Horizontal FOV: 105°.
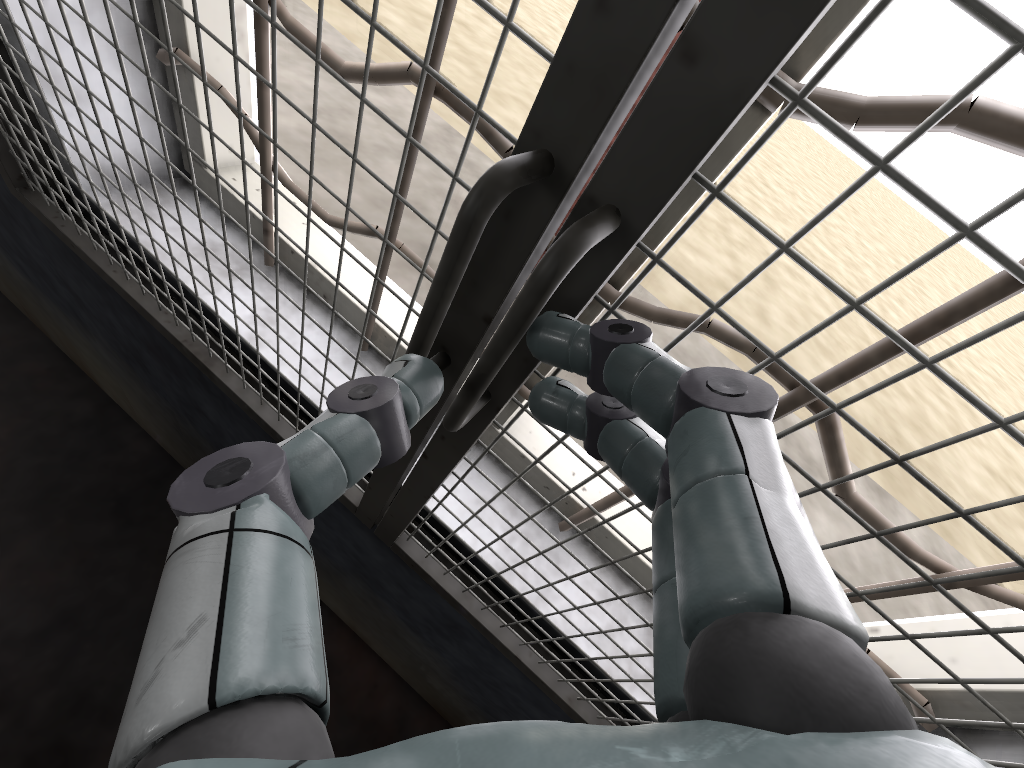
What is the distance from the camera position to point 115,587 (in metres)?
0.895

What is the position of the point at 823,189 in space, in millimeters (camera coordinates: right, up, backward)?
(8444, 5273, -10740)

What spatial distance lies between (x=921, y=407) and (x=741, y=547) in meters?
6.107

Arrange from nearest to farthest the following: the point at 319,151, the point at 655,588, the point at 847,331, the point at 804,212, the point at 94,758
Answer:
the point at 655,588 → the point at 94,758 → the point at 319,151 → the point at 847,331 → the point at 804,212

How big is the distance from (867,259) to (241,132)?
10.644m

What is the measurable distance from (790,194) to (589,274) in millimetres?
10518

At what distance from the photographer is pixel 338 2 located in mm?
3580

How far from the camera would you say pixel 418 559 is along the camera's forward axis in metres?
0.376

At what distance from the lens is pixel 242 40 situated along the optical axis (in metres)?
0.400

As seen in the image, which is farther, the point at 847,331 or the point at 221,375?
the point at 847,331

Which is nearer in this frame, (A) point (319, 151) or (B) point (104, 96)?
(B) point (104, 96)

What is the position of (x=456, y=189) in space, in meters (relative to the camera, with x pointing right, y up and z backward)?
(-0.345, 1.210, -2.464)

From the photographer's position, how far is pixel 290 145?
201.4 centimetres

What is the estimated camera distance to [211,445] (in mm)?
750

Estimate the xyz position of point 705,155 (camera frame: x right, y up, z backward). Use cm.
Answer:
(4.8, 5.7, -9.9)

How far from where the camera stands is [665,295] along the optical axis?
3136mm

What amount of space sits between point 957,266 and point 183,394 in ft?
75.398

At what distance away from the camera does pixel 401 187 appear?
11.81 inches

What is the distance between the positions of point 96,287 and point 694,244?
4.461 metres

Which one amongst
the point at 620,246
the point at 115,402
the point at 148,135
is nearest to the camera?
the point at 620,246

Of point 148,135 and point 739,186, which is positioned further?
point 739,186

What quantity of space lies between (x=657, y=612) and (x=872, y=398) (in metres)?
5.088

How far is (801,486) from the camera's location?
2283 mm
